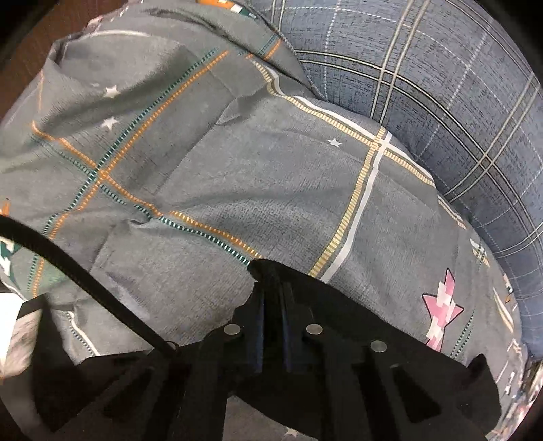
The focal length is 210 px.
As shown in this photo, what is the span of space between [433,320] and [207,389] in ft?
0.71

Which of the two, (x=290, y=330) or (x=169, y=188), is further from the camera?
(x=169, y=188)

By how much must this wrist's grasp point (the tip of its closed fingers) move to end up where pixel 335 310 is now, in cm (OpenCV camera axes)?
(4.9, 2.0, 1.3)

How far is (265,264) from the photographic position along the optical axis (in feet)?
0.48

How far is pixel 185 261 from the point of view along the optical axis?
16.9 cm

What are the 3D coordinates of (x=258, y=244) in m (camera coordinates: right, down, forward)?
(-0.008, 0.009, 0.171)

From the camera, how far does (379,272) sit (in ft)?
0.54

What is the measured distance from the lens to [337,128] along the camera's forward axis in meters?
0.21

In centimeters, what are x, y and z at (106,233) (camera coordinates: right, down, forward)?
(-15.9, 0.0, 16.0)

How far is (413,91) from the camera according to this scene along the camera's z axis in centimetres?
14.9

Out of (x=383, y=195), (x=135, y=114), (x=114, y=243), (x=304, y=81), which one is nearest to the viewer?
(x=135, y=114)

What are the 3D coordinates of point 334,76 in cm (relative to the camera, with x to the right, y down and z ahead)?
(8.4, -20.1, 20.1)

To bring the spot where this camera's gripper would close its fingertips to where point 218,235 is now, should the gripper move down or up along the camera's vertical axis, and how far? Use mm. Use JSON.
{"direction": "up", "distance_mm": 35}

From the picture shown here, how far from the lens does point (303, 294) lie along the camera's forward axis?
14.3cm

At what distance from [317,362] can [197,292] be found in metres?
0.12

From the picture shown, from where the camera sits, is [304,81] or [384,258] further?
[304,81]

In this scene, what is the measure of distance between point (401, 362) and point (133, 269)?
0.21m

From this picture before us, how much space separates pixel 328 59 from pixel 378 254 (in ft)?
0.78

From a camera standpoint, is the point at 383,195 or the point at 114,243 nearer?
the point at 114,243

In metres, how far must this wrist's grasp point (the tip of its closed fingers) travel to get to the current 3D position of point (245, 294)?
0.04

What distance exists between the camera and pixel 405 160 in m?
0.20

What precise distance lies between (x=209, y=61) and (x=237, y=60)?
0.03 meters

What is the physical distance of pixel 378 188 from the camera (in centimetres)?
19.1

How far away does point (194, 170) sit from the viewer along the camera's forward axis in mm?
193

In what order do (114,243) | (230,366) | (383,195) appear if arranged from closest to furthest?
1. (230,366)
2. (114,243)
3. (383,195)

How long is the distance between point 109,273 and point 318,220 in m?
0.21

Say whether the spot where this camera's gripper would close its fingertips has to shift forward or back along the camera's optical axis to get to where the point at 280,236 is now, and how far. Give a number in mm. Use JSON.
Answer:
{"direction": "forward", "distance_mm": 43}
